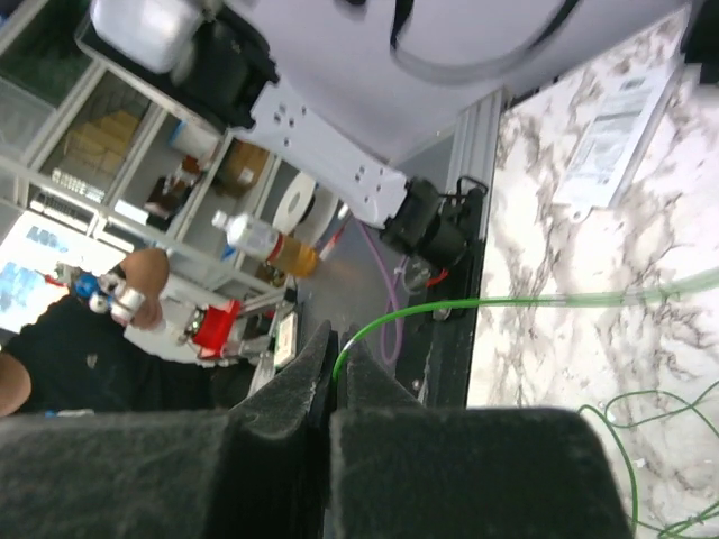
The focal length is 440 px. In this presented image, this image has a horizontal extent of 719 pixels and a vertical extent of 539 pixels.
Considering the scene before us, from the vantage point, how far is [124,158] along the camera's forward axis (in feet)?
6.619

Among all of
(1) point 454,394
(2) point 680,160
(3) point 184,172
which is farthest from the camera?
(3) point 184,172

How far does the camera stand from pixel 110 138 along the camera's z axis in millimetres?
1986

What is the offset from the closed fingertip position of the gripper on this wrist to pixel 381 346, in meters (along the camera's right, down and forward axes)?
(0.033, 0.089, 0.502)

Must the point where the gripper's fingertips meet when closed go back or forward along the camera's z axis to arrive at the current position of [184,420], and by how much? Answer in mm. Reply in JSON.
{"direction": "back", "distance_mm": 116}

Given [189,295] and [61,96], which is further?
[189,295]

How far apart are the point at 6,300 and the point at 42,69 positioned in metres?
1.055

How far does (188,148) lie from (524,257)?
7.341ft

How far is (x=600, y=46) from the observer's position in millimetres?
597

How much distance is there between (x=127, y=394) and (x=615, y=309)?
41.88 inches

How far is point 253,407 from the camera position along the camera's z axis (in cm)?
7.8

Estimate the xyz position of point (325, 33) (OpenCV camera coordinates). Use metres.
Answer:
(-0.059, -0.375, 0.684)

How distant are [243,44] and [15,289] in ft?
7.519

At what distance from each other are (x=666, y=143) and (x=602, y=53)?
24.7 centimetres

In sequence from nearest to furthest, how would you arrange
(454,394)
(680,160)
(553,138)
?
(680,160), (454,394), (553,138)

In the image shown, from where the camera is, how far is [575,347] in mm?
415

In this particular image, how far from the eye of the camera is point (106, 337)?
1.102 meters

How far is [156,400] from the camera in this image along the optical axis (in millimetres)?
1075

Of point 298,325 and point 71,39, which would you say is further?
point 71,39

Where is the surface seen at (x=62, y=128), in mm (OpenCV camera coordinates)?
(-1279, -614, 1851)

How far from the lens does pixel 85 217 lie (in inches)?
80.46

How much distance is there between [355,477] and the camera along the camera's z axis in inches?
1.20

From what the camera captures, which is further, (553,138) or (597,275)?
(553,138)

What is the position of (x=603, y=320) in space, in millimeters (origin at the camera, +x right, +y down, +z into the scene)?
(223, 44, 406)

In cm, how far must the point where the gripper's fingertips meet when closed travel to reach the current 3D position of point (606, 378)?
32.7

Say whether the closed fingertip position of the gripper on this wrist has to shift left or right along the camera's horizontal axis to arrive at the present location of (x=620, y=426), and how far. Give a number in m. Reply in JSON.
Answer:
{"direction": "right", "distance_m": 0.216}

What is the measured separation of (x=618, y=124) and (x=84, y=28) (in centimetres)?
51.2
